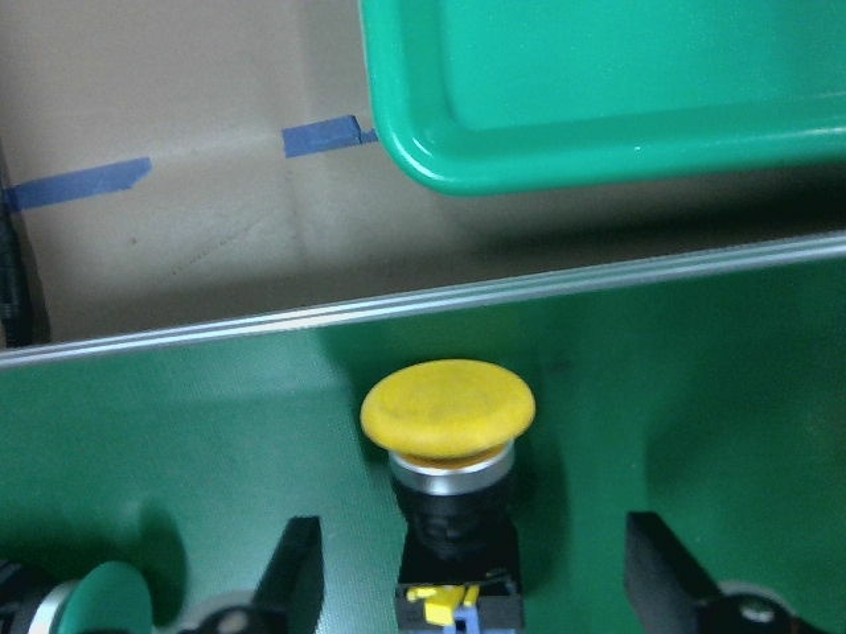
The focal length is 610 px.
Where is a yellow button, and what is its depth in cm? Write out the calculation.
Position in the image: (451, 408)
Edge pixels: (361, 409), (534, 409)
Size in the image = 534 − 361 = 173 px
True size ≈ 4.2 cm
Distance = focal length × true size ÷ size in the image = 610 × 4.2 ÷ 173 = 14.8 cm
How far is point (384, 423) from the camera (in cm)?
14.5
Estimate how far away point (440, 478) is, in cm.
14.1
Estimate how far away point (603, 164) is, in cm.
18.3
